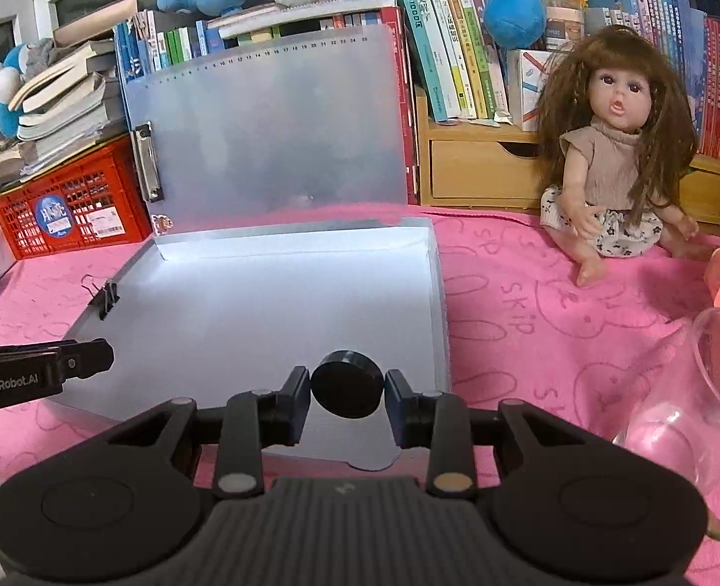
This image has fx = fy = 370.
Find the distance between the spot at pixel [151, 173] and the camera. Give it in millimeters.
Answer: 379 millimetres
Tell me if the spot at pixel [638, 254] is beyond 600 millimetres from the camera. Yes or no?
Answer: no
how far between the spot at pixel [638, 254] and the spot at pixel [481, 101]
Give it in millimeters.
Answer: 261 millimetres
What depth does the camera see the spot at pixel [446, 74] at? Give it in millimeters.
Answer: 385 millimetres
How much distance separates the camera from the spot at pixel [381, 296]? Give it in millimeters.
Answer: 293 millimetres
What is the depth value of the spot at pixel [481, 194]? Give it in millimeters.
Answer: 402 millimetres
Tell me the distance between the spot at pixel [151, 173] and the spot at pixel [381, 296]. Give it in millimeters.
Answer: 317 millimetres
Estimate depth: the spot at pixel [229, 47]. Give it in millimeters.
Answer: 349 millimetres
